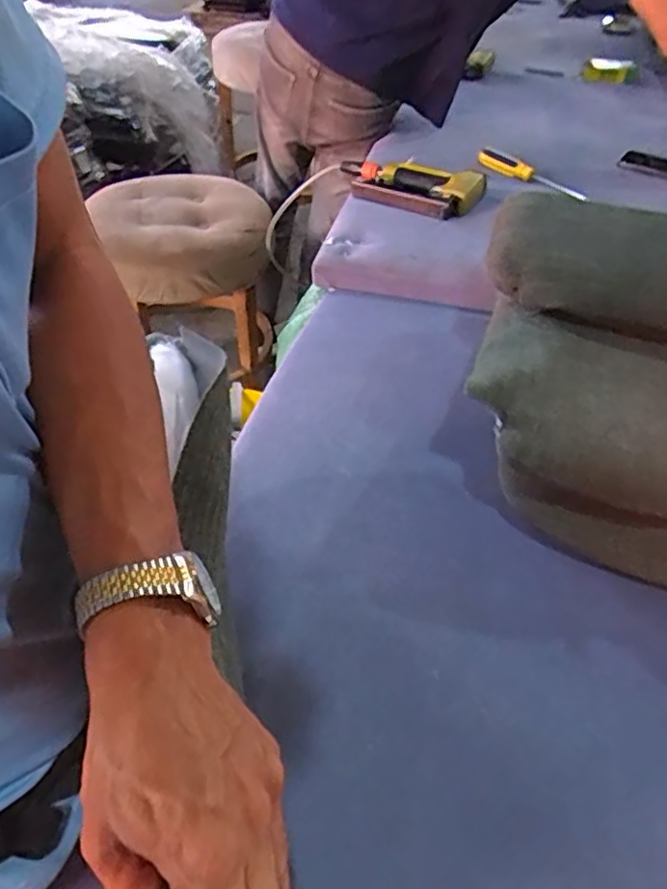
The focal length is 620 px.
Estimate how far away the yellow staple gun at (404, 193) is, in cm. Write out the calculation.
Opposite edges: (341, 170), (486, 191)
Real size parallel to the image plane ≈ 25.1 cm
Size in pixels = √((486 − 341)² + (191 − 170)²) = 147 px
Distance from the camera = focal length × real size / size in pixels = 620 × 25.1 / 147 = 105.9 cm
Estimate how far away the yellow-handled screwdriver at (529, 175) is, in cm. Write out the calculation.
Opposite edges: (477, 157), (586, 196)
Real size parallel to the image plane ≈ 20.4 cm
Size in pixels = √((586 − 477)² + (196 − 157)²) = 116 px
Distance from the camera = focal length × real size / size in pixels = 620 × 20.4 / 116 = 109.0 cm
